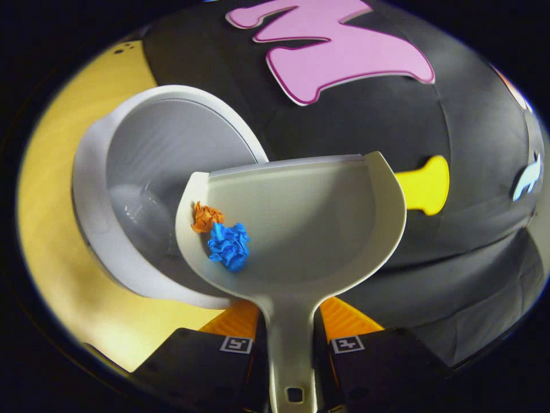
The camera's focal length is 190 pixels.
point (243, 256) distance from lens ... 6 in
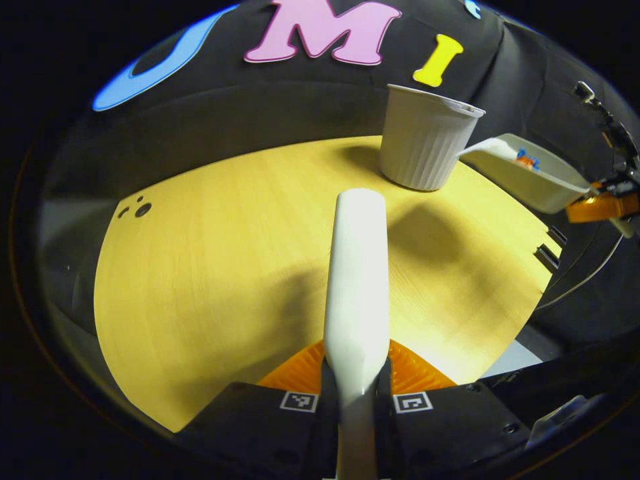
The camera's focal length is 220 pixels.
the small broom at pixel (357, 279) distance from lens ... 5 in
